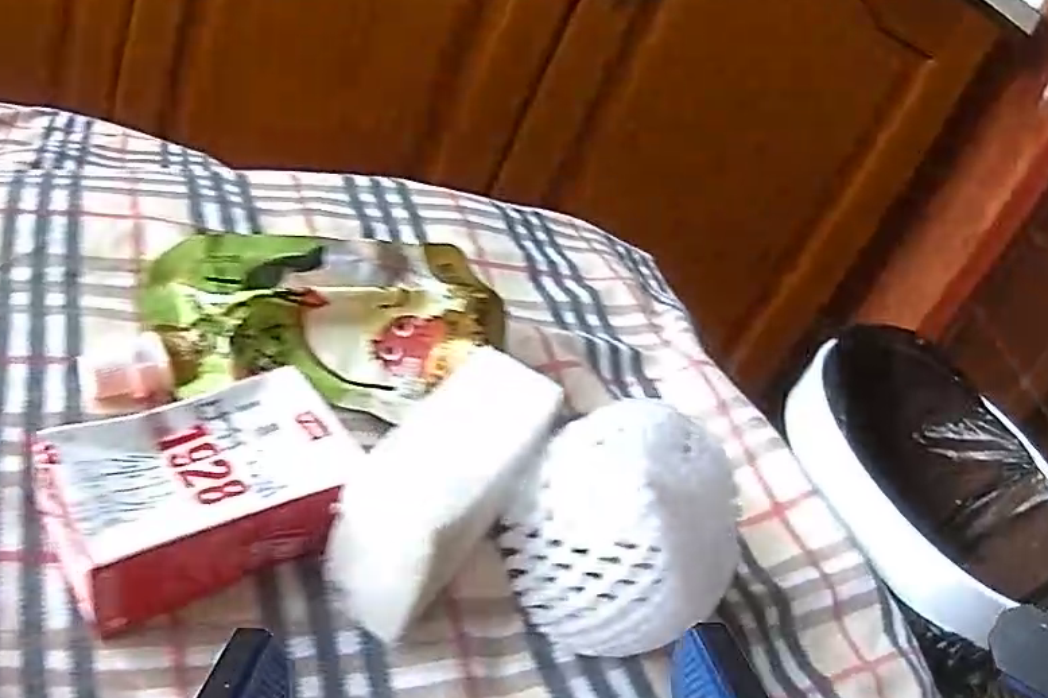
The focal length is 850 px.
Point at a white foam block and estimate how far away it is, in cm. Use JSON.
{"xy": [426, 495], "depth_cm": 19.0}
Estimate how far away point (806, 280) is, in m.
0.85
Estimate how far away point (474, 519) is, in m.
0.20
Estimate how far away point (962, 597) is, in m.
0.29
